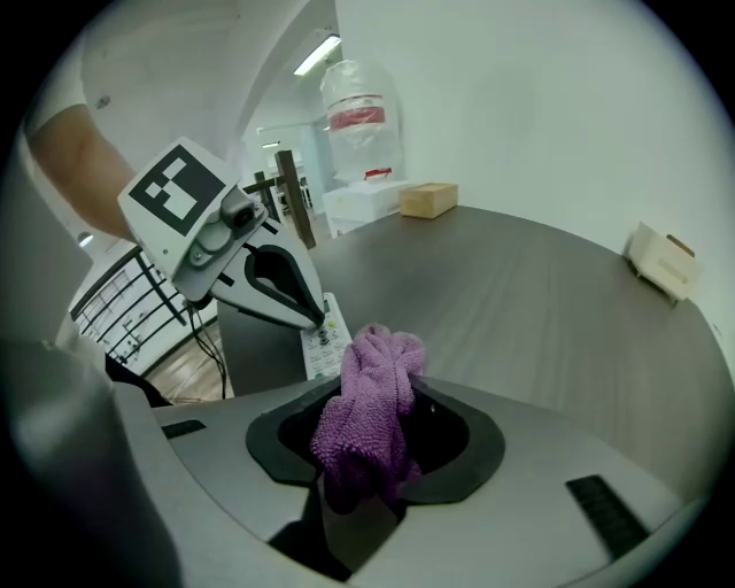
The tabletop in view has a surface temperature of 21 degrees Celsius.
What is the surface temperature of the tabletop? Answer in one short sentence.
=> The tabletop's surface temperature is 21 degrees Celsius.
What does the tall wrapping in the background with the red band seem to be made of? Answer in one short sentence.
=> It seems to be made of clear plastic.
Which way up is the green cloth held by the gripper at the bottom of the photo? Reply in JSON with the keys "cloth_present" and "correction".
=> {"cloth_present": true, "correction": "The cloth is purple, not green; it is bunched up, so no way up can be told."}
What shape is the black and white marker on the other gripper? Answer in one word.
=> Square
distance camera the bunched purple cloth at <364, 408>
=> 6.9cm
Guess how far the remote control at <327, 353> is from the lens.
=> 15.2cm
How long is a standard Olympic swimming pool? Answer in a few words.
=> 50 metres long
